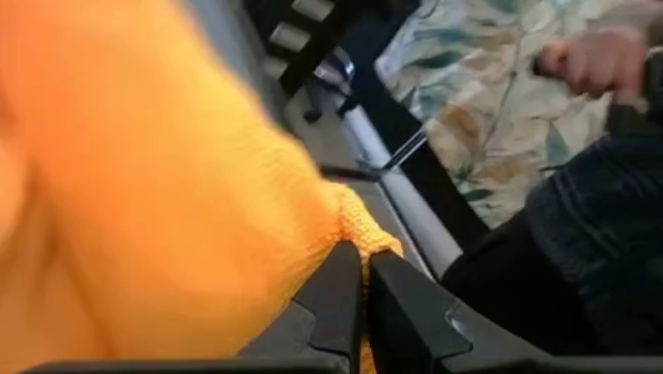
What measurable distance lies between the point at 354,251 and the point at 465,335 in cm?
4.0

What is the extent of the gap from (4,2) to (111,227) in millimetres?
89

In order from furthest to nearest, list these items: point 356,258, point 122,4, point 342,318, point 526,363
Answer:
1. point 122,4
2. point 356,258
3. point 342,318
4. point 526,363

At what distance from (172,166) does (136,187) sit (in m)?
0.010

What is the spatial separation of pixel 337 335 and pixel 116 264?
0.230ft

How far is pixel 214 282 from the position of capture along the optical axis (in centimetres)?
10.7

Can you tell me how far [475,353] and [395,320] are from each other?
1.9 centimetres

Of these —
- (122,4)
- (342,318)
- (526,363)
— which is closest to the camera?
(526,363)

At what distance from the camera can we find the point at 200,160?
117mm

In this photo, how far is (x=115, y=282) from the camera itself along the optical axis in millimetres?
108

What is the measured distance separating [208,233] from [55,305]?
42mm

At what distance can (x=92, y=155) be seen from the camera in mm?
121

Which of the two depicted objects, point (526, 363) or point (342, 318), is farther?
point (342, 318)

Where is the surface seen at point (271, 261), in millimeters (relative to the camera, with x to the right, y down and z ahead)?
(-14, 18, 109)

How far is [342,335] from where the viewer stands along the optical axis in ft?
0.211

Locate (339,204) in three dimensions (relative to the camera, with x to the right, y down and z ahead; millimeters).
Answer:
(2, 4, 113)

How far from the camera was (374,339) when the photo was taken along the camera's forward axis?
3.61 inches

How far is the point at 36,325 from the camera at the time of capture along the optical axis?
0.107 metres

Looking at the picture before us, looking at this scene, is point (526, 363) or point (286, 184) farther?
point (286, 184)

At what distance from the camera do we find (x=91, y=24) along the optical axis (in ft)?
0.450

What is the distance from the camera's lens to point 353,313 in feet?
0.236

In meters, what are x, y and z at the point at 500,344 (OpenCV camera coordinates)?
(0.022, 0.021, 0.061)
